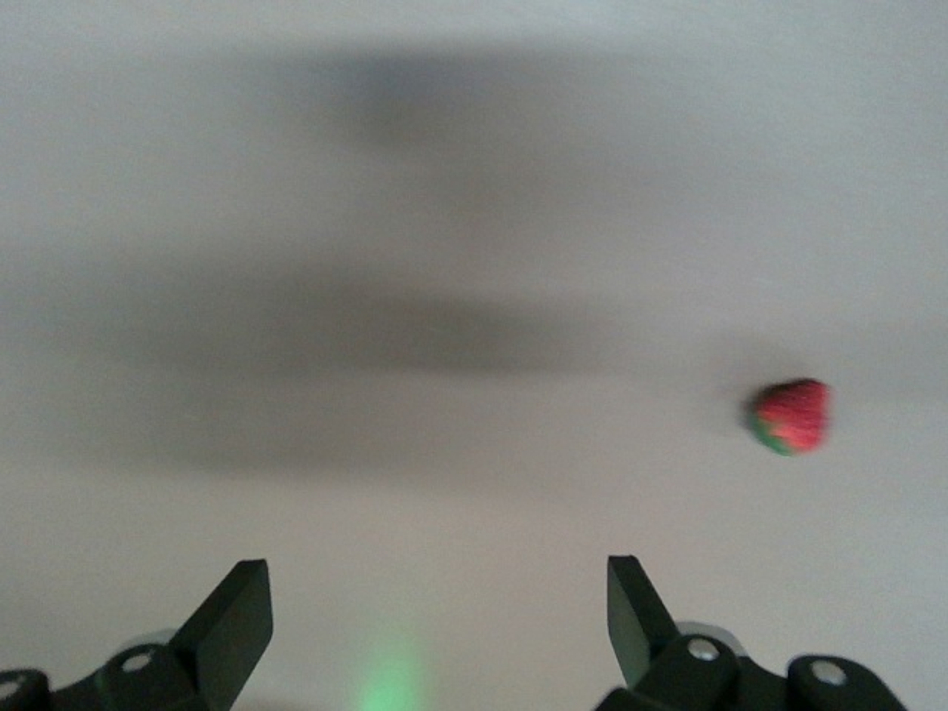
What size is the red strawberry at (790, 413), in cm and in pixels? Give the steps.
Real span ≈ 3.4 cm
Edges: (790, 382), (790, 454)
Apparent span = 454 − 382 = 72 px
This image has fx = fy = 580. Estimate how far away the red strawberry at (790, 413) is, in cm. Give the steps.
Distance from the camera = focal length × real span / apparent span = 580 × 3.4 / 72 = 27.4 cm
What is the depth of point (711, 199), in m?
0.240
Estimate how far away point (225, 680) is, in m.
0.122
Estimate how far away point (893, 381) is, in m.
0.276
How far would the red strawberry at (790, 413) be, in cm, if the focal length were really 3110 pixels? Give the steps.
Distance from the camera = focal length × real span / apparent span = 3110 × 3.4 / 72 = 146.9 cm
